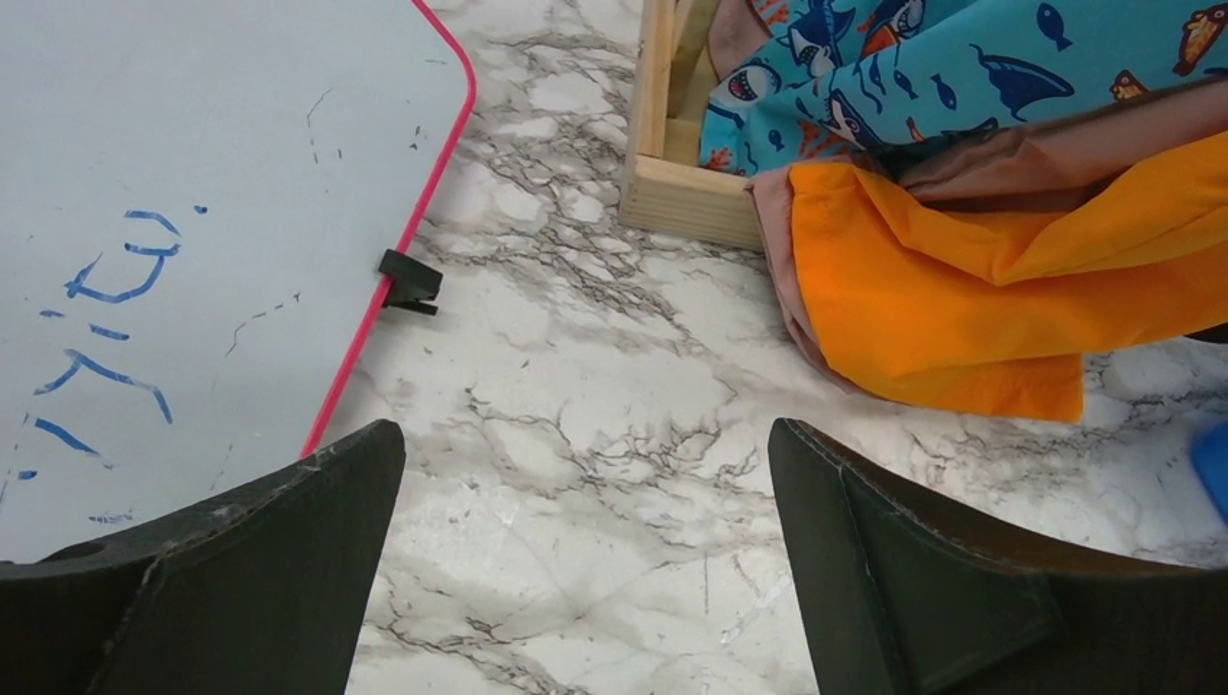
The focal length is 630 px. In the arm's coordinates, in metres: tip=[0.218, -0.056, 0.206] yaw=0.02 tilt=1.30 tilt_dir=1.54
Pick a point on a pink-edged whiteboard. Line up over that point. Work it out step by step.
Pink-edged whiteboard: at (232, 131)
Going straight down, the gripper lands at: (530, 545)
Error right in the picture ~ -0.143 m
Error up in the picture ~ 0.153 m
Picture right, in the arm's axes = (cos(yaw), sin(yaw)) = (cos(0.02), sin(0.02)) = (1.000, 0.020)
Picture up, in the arm's axes = (-sin(yaw), cos(yaw)) = (-0.020, 1.000)
Move = error right * picture right + error up * picture up = -0.143 * (1.000, 0.020) + 0.153 * (-0.020, 1.000) = (-0.146, 0.150) m
Goal = tip + move = (0.218, -0.056) + (-0.146, 0.150) = (0.072, 0.094) m
Length of the move = sqrt((-0.146)**2 + 0.150**2) = 0.209 m
Lined up before moving (within 0.02 m)? 0.209 >= 0.02, so no
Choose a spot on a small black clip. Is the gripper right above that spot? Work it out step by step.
Small black clip: at (416, 278)
Going straight down, the gripper lands at: (530, 545)
Error right in the picture ~ -0.069 m
Error up in the picture ~ 0.125 m
Picture right, in the arm's axes = (cos(yaw), sin(yaw)) = (cos(0.02), sin(0.02)) = (1.000, 0.020)
Picture up, in the arm's axes = (-sin(yaw), cos(yaw)) = (-0.020, 1.000)
Move = error right * picture right + error up * picture up = -0.069 * (1.000, 0.020) + 0.125 * (-0.020, 1.000) = (-0.072, 0.124) m
Goal = tip + move = (0.218, -0.056) + (-0.072, 0.124) = (0.146, 0.068) m
Length of the move = sqrt((-0.072)**2 + 0.124**2) = 0.143 m
Lined up (within 0.02 m)? 0.143 >= 0.02, so no
